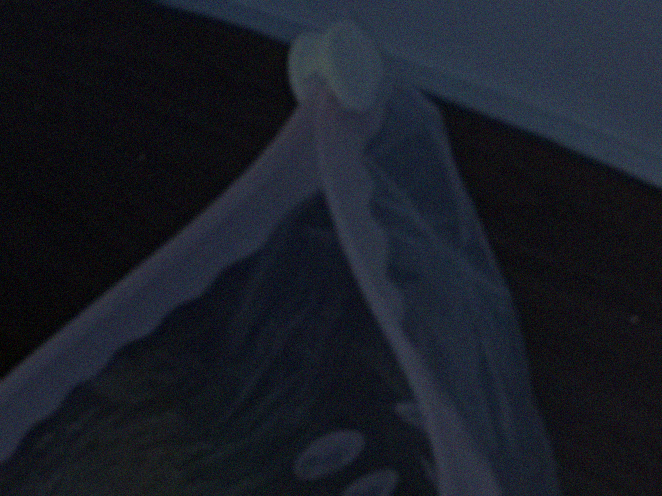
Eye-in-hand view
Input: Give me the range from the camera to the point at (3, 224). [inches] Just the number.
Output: 20.9
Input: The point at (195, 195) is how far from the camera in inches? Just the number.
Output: 20.7
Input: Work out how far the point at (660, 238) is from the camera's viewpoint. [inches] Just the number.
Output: 18.8
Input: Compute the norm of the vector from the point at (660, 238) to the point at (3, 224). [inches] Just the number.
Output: 17.2
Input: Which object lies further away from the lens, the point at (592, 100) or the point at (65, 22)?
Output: point at (65, 22)
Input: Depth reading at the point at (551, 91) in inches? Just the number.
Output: 20.6
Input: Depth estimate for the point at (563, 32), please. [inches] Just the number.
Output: 18.9
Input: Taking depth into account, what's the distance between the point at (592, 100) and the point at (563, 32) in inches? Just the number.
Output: 2.2
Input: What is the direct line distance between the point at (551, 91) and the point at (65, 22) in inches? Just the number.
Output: 15.6
